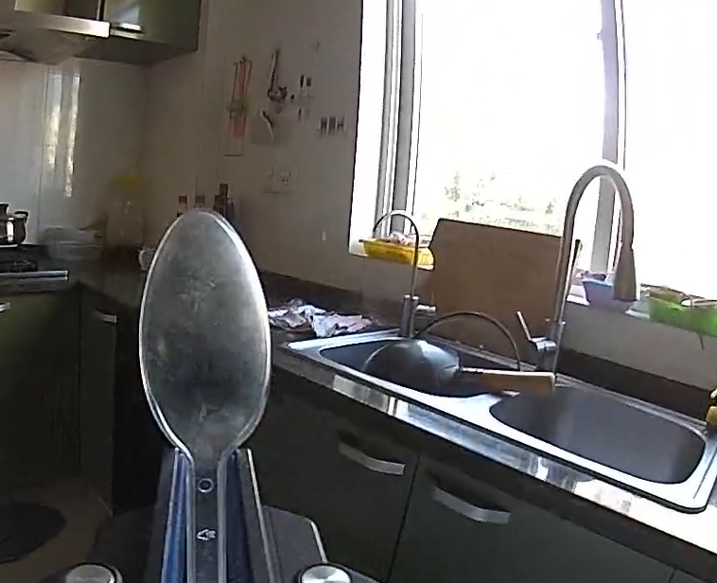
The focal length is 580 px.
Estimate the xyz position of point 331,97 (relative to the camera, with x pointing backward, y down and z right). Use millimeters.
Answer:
(-1685, -580, -60)

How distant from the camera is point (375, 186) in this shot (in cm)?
169.7

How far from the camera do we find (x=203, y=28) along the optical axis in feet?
6.61

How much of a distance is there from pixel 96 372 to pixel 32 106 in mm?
1132

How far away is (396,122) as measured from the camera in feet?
5.47

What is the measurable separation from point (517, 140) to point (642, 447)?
0.81 metres

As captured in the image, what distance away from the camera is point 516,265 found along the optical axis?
1.28 metres

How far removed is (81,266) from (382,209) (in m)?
1.05

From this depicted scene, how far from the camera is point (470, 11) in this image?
1.47 m

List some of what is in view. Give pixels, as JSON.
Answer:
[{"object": "steel sink", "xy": [539, 426]}, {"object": "clear plastic spoon", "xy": [205, 336]}]

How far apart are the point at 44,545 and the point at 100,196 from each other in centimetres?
141.3

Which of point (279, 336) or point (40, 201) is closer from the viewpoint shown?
point (279, 336)

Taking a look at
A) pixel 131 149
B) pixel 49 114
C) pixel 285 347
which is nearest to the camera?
pixel 285 347

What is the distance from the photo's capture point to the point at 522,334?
3.591ft

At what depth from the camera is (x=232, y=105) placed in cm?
196.5

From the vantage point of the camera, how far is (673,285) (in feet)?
3.89

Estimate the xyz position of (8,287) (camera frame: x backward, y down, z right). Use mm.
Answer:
(-1476, -23, -1007)

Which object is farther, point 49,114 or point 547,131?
point 49,114
